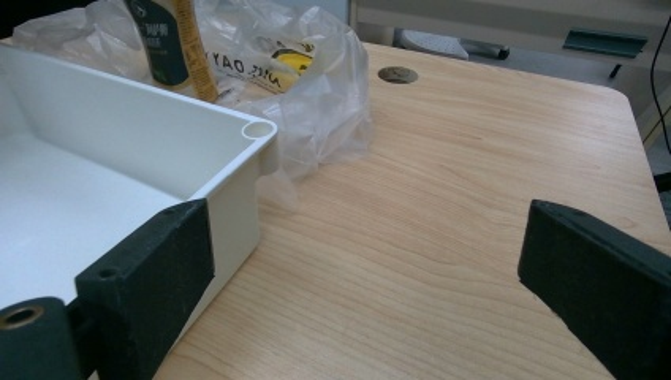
straight-line distance the bag at column 309, row 72 to point column 285, row 103 - 0.032m
point column 255, row 21 camera distance - 0.350m
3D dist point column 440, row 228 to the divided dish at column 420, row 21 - not found
point column 347, row 125 depth (from camera) - 0.283m
